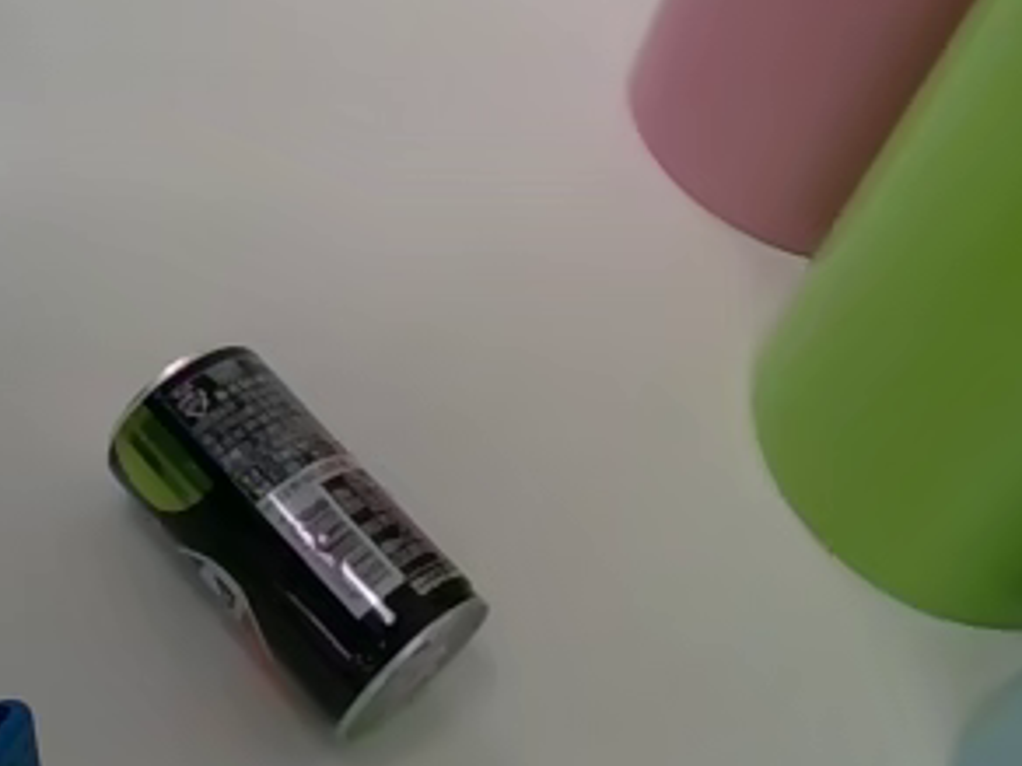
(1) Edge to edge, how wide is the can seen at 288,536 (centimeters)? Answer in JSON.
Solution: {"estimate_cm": 5.0}
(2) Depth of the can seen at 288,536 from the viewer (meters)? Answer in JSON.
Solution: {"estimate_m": 0.354}
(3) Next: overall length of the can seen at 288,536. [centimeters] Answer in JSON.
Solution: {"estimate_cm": 10.9}
